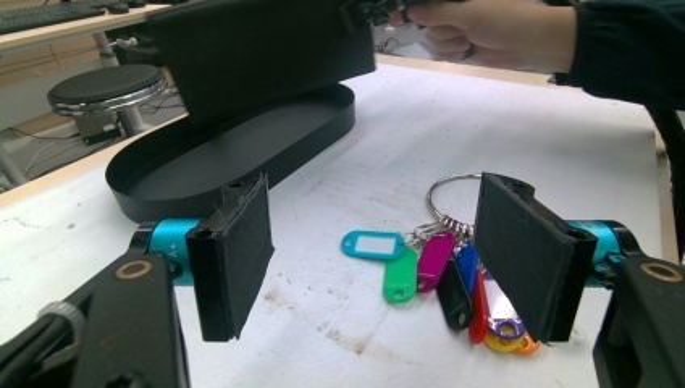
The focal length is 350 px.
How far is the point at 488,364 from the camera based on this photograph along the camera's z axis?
0.187m

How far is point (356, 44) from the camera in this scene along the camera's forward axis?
332 millimetres

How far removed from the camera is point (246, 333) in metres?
0.210

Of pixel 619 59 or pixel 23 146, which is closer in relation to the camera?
pixel 619 59

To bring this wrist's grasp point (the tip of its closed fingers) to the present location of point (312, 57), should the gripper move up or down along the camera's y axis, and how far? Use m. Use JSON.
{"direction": "up", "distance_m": 0.134}

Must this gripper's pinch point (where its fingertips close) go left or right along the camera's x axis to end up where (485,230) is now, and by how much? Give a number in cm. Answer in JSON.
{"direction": "right", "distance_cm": 3.3}

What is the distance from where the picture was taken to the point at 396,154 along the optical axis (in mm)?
370

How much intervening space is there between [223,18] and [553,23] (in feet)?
0.982

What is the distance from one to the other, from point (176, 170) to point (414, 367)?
30.3 centimetres

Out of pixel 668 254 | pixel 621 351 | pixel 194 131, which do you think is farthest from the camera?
pixel 194 131

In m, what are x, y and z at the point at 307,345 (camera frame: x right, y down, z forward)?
(-0.020, 0.087, 0.202)

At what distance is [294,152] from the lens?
342mm

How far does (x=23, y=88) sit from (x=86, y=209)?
1556 mm

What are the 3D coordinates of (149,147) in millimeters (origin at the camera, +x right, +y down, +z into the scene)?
(-208, -49, 376)

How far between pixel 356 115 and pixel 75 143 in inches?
81.24

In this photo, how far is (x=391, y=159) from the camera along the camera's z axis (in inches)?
14.26

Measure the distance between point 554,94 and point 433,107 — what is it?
0.170 metres

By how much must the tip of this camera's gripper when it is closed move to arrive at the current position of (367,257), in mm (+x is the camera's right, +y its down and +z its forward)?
(8, 38, 138)

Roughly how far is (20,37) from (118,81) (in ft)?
1.158

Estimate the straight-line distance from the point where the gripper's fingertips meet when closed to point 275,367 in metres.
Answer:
0.127

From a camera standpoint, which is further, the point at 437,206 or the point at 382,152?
the point at 382,152

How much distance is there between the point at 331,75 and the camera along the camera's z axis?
340mm

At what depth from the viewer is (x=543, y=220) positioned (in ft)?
0.256

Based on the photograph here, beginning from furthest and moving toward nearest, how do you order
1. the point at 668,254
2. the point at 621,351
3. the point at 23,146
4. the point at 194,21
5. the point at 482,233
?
the point at 23,146 > the point at 194,21 > the point at 668,254 > the point at 482,233 > the point at 621,351

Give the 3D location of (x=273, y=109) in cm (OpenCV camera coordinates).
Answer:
(-9.5, -11.7, 48.4)

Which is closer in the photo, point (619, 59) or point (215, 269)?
point (215, 269)

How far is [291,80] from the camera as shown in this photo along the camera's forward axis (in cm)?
33.1
